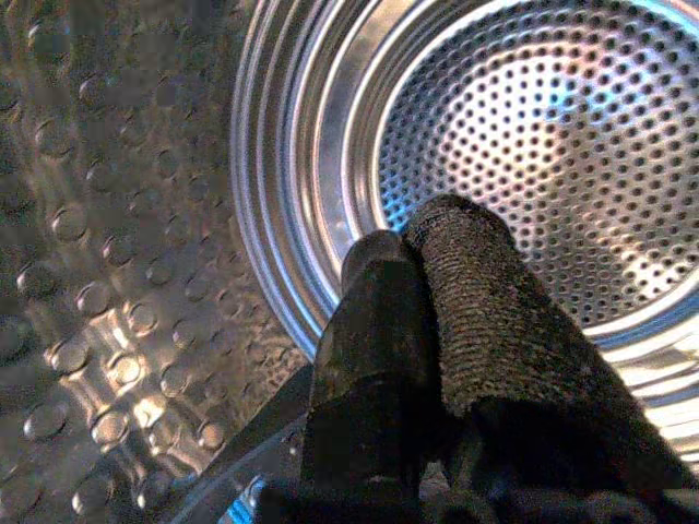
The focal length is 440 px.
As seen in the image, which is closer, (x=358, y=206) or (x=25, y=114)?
(x=25, y=114)

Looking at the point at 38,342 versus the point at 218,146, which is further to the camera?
the point at 218,146

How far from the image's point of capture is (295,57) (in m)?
0.45

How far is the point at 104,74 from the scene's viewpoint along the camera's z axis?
0.35 metres

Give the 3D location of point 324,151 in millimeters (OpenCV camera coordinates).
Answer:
(-27, -118, 495)

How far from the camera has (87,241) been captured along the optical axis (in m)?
0.35

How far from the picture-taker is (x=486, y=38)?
407mm

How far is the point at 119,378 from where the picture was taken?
0.35m

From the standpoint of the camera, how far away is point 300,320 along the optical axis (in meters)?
0.51

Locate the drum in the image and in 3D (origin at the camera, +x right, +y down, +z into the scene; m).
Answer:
[568, 141], at (0.203, -0.106, 0.404)

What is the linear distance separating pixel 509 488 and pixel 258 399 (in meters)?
0.39

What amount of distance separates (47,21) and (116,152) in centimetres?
10.3

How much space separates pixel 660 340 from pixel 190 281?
442mm

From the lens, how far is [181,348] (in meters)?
0.41

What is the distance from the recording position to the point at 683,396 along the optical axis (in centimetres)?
36.3

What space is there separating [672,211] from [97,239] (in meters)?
0.48

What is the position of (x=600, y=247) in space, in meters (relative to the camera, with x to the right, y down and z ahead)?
(0.237, -0.009, 0.412)
